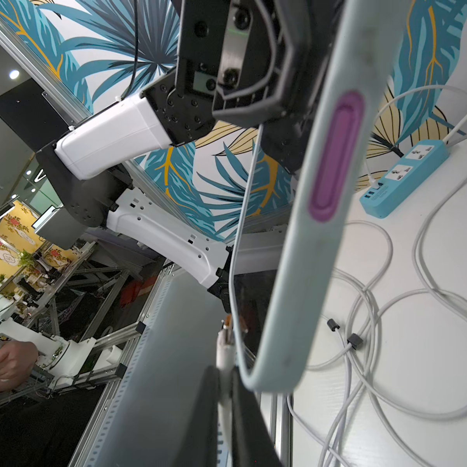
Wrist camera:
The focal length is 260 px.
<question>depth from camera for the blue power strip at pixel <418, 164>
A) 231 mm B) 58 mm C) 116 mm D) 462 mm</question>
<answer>D</answer>
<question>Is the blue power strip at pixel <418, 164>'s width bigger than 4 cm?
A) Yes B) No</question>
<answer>A</answer>
